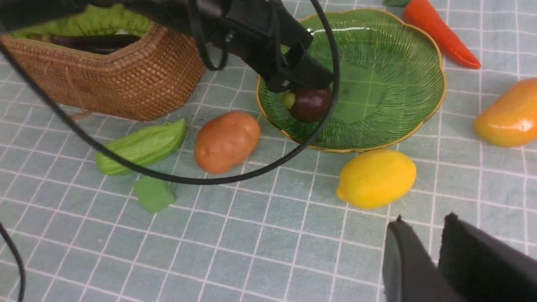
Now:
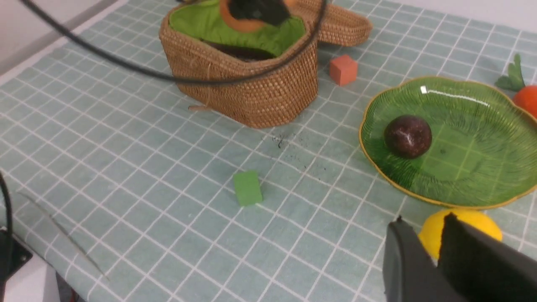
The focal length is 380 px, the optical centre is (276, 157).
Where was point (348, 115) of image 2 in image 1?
[244, 78]
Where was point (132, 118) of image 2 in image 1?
[7, 148]
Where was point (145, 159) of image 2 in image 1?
[34, 191]
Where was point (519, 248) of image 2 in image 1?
[436, 170]
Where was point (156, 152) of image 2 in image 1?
[44, 179]
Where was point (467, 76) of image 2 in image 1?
[354, 2]
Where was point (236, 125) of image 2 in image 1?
[126, 123]
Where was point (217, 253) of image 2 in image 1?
[140, 272]
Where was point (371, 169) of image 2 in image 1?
[279, 133]
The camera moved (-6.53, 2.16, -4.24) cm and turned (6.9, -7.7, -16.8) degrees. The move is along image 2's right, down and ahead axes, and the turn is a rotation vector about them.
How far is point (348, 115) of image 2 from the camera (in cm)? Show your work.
In image 1: (244, 78)
Lens distortion: small
Without the rotation = (244, 78) rotated by (-6.9, 7.7, 16.8) degrees = (312, 126)
Disparity in x = 312 - 348 = -36 px
Pixels from centre = 312 - 276 = 36 px
Depth = (focal length · move right - pixels from centre · move ahead) / disparity = (380 · (-6.53) - 36 · (-4.24)) / (-36) = (-2481.4 - (-152.64)) / (-36) = -2328.76 / (-36) = 64.7 cm
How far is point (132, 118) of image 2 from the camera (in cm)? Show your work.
In image 1: (7, 148)
Lens distortion: small
Without the rotation = (7, 148) rotated by (-6.9, 7.7, 16.8) degrees = (85, 128)
Disparity in x = 85 - 132 = -47 px
Pixels from centre = 85 - 276 = -191 px
Depth = (focal length · move right - pixels from centre · move ahead) / disparity = (380 · (-6.53) - (-191) · (-4.24)) / (-47) = (-2481.4 - 809.84) / (-47) = -3291.24 / (-47) = 70.0 cm
